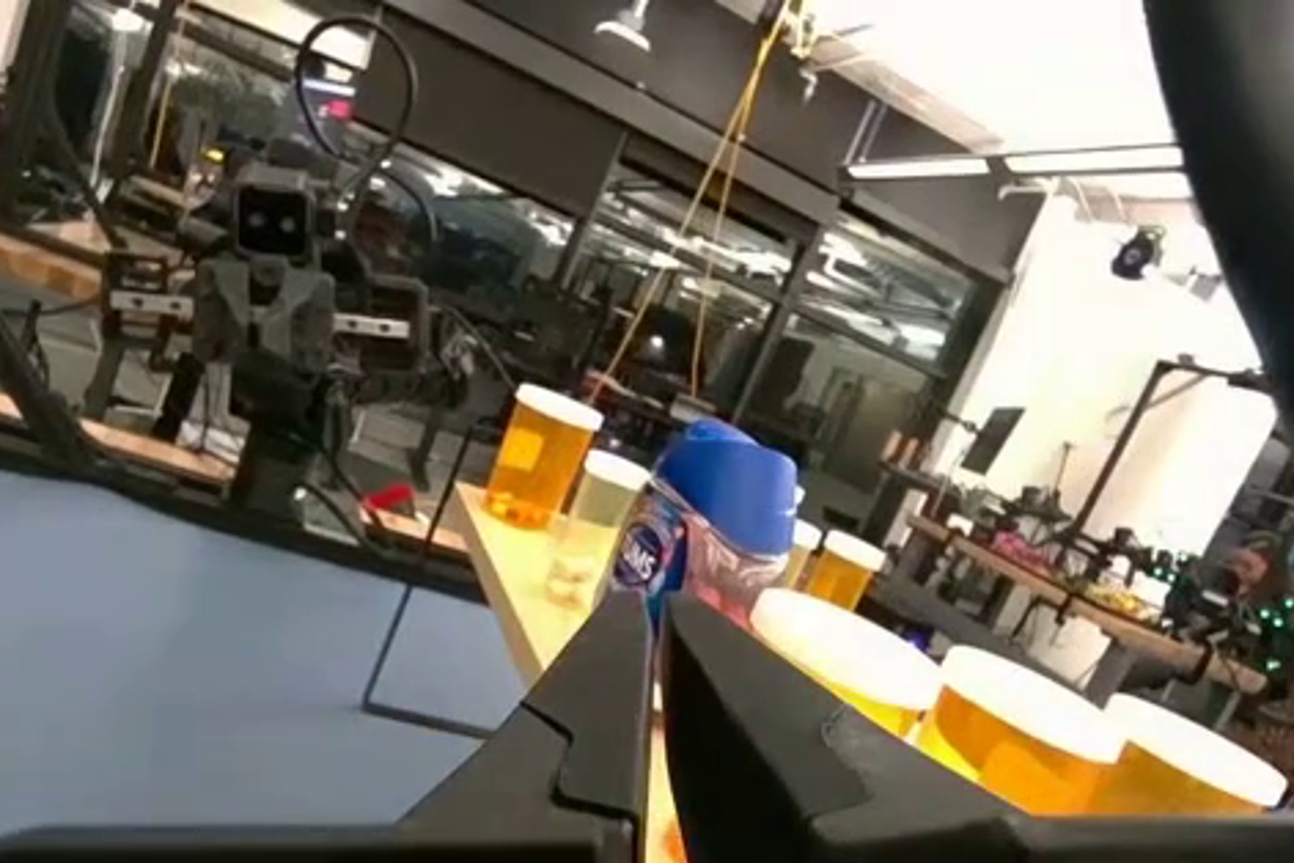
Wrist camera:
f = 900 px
approx. length of the blue cap seen at (734, 479) ... 2.0 inches.
the white cap seen at (1204, 754) distance from viewpoint ... 10.1 inches.
the blue cap seen at (734, 479) depth ... 11.7 inches.
the blue cap seen at (734, 479) to the white cap seen at (1204, 754) dist ... 6.2 inches.
